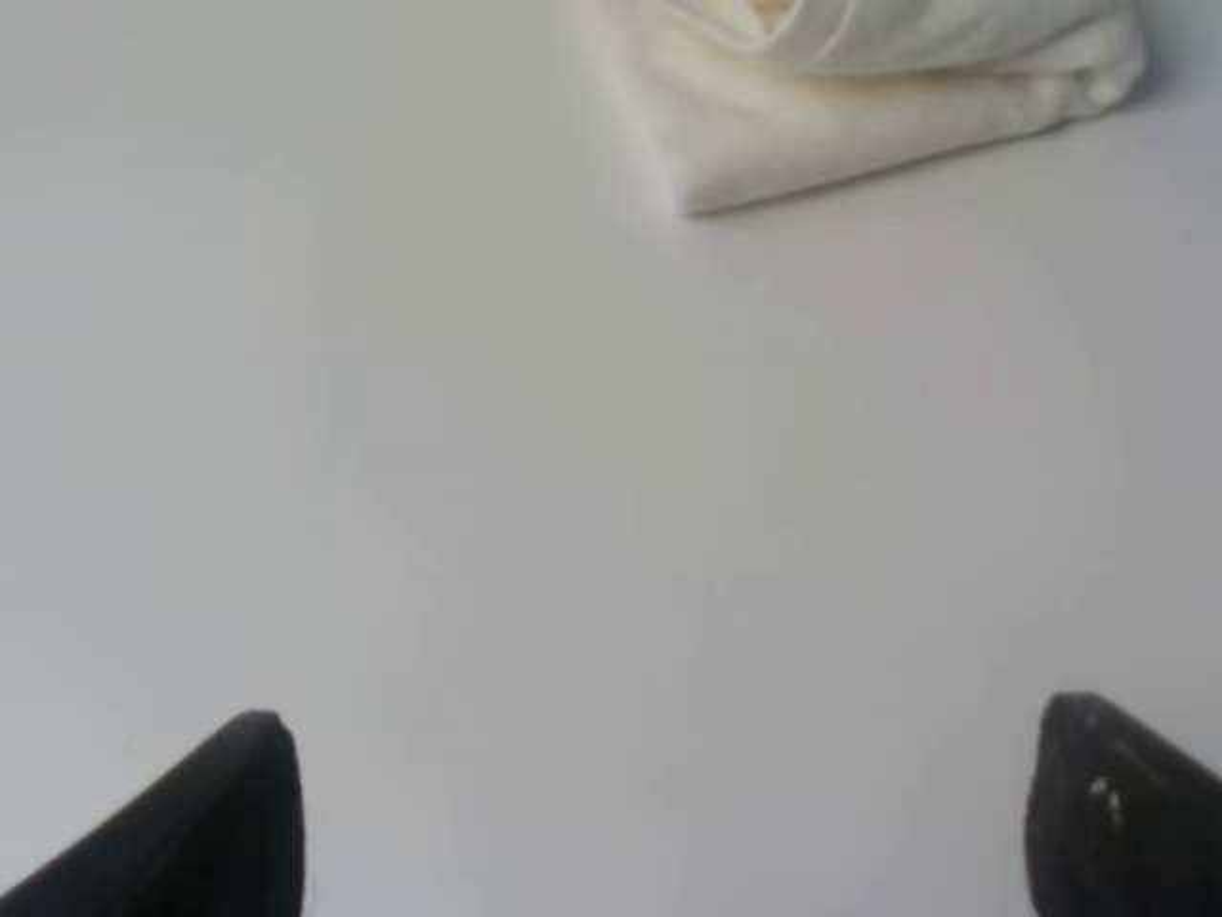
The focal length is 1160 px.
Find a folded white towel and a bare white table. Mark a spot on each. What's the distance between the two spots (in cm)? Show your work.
Folded white towel: at (898, 96), depth ≈ 46.9 cm
Bare white table: at (573, 497), depth ≈ 43.1 cm
Gap in the image plane ≈ 20.5 cm
Depth gap = 46.9 - 43.1 = 3.8 cm
Straight-line distance = sqrt(gap in the image plane^2 + depth gap^2) = sqrt(20.5^2 + 3.8^2) = 20.8 cm
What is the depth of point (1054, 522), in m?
0.418
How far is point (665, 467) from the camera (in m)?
0.435
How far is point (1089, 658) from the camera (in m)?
0.395
